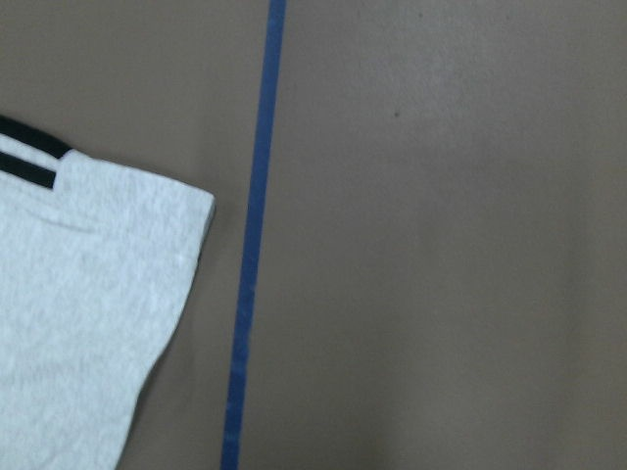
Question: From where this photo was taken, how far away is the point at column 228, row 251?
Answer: ~0.265 m

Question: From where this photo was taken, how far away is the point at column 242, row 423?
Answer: ~0.256 m

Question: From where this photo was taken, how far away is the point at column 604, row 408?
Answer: ~0.235 m

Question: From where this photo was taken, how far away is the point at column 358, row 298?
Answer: ~0.254 m

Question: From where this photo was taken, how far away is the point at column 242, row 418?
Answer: ~0.256 m

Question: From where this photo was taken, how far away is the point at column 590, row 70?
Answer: ~0.249 m

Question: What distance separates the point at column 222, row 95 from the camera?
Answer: ~0.272 m

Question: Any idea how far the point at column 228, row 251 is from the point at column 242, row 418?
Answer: ~0.095 m

